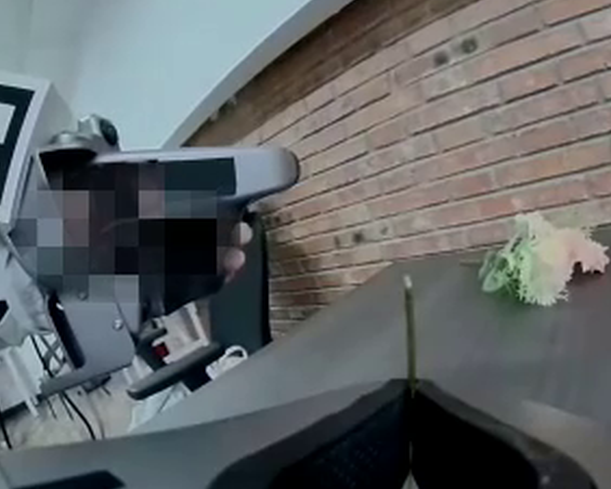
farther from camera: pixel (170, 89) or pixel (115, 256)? pixel (170, 89)
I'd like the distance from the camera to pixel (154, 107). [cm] 140.7
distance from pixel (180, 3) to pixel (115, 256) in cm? 133.1
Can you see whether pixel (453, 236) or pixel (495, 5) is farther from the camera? pixel (453, 236)
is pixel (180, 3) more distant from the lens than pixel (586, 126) yes
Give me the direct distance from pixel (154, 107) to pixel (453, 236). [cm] 136.6
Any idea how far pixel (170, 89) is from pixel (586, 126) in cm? 140.0
